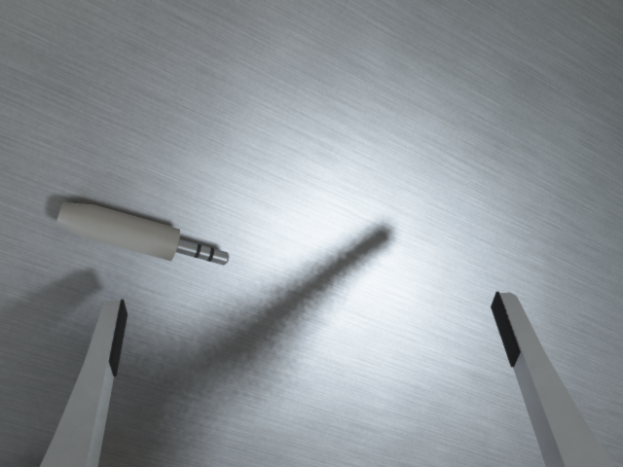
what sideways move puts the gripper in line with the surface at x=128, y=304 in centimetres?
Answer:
left by 4.6 cm
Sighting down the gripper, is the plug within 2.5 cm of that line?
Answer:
no
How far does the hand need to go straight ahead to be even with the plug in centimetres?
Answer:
1.4 cm
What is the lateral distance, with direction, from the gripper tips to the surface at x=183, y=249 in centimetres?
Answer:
left by 3.1 cm
